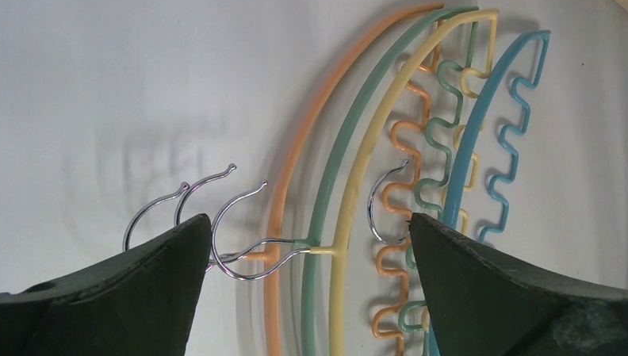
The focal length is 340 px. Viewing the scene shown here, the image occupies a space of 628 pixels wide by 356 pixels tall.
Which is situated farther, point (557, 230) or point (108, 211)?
point (557, 230)

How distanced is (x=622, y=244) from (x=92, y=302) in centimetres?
53.0

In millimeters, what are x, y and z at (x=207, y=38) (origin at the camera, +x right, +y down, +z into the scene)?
(-65, -85, 207)

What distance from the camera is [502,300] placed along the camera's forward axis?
8.1 cm

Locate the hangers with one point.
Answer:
[289,170]

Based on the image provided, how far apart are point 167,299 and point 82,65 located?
0.489 ft

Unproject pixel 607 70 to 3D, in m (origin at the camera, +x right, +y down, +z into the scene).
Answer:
(0.334, -0.122, 0.385)

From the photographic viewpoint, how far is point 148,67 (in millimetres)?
194

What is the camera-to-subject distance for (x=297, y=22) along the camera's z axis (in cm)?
23.1

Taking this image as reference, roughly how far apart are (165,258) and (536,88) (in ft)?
1.208

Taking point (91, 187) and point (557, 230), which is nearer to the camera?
point (91, 187)

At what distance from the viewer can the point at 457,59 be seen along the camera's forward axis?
0.281 m

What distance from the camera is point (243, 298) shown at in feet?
0.709

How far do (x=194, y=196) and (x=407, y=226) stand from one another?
160 mm

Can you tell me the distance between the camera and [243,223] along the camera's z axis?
216 millimetres

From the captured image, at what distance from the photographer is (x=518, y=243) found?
32.3cm

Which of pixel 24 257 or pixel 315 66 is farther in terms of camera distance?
pixel 315 66

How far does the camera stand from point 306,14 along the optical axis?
23.4 cm
